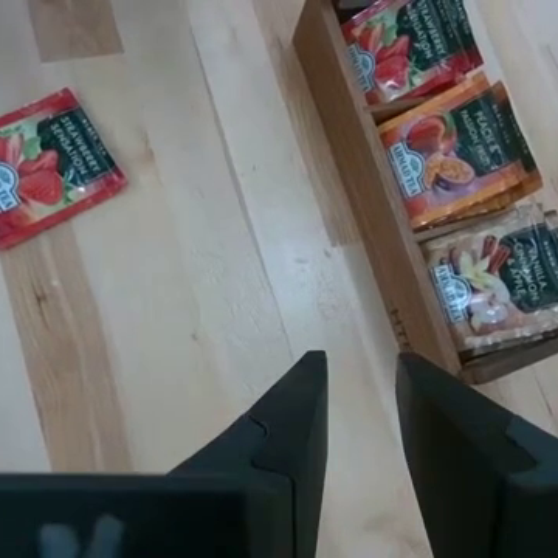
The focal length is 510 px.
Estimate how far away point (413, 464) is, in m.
0.094
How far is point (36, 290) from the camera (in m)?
0.259
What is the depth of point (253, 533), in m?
0.037
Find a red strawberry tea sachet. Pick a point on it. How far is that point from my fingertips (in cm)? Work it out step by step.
Where the fingertips would meet: at (364, 368), depth ≈ 10.9 cm
Red strawberry tea sachet: at (31, 168), depth ≈ 26.6 cm
Ahead = object depth − fingertip depth = 26.6 − 10.9 = 15.7 cm
Right of the fingertips ≈ -16.1 cm
Down from the fingertips ≈ -7.9 cm
Total distance = √(ahead² + right² + down²) = √(15.7² + (-16.1)² + (-7.9)²) = 23.8 cm
